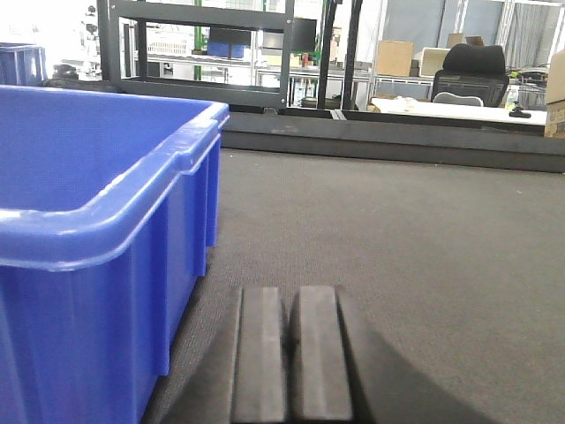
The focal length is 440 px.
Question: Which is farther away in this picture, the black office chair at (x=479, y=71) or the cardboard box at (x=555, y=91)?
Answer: The black office chair

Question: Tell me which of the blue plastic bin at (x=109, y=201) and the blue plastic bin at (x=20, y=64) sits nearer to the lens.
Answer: The blue plastic bin at (x=109, y=201)

